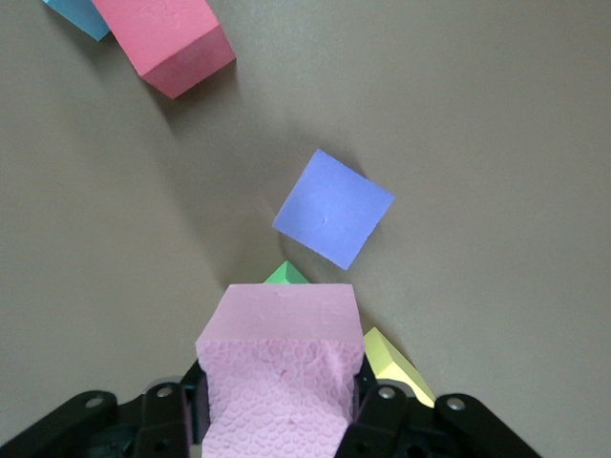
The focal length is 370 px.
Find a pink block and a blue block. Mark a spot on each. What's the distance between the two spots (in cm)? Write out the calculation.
Pink block: pixel (175, 43), depth ≈ 22.6 cm
Blue block: pixel (334, 207), depth ≈ 24.5 cm
Gap across the image ≈ 14.1 cm
Depth gap = 24.5 − 22.6 = 1.9 cm
Straight-line distance = √(gap across the image² + depth gap²) = √(14.1² + 1.9²) = 14.2 cm
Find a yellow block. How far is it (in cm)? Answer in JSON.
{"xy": [389, 364], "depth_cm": 26.4}
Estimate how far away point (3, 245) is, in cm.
29.8
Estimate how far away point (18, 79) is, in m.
0.280
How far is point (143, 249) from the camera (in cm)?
30.3
